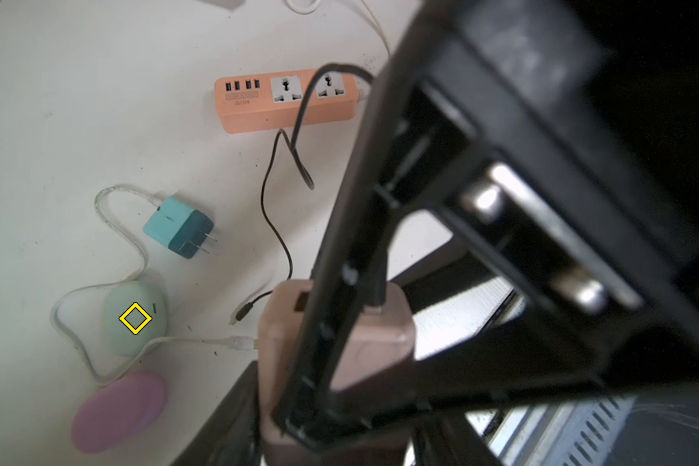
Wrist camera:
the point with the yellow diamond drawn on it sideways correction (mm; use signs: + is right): -168
